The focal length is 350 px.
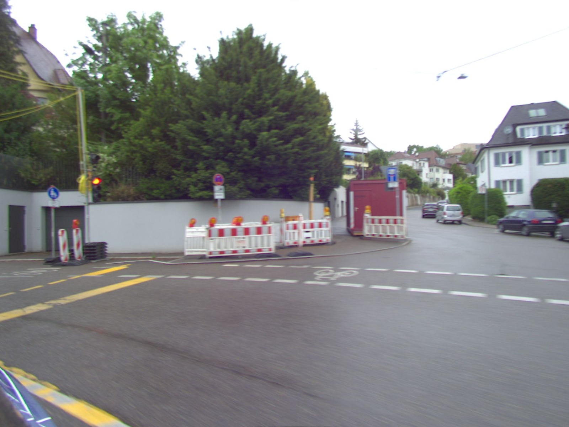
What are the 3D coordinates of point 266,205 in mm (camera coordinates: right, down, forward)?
(-746, -343, 15002)

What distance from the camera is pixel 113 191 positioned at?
48.7 feet

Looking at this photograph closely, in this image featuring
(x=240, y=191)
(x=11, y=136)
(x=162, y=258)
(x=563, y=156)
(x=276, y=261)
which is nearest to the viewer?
(x=276, y=261)

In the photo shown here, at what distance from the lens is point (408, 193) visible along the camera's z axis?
1880cm

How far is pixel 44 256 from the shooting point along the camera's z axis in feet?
49.0

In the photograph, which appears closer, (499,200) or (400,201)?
(400,201)

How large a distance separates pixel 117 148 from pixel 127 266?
703 cm

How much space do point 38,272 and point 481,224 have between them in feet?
98.7

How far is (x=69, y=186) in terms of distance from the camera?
18.0 metres

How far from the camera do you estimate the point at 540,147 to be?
35.9 meters

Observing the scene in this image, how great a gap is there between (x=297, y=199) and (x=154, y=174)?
242 inches

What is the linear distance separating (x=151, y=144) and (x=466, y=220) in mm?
29765

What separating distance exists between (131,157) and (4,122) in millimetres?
7800

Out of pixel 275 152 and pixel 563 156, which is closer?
pixel 275 152

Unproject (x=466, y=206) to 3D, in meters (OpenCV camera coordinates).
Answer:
(19.42, -0.75, 37.33)

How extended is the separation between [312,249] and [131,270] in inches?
257

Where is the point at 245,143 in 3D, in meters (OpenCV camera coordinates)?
(-1.44, -2.50, 13.16)

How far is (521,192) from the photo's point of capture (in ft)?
117

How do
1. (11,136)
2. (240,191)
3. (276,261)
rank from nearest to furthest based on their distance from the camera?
(276,261) → (240,191) → (11,136)

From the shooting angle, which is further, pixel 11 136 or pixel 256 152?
pixel 11 136

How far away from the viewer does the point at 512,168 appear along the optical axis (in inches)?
1417

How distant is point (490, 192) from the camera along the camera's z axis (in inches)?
1179

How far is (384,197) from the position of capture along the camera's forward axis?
1905 centimetres
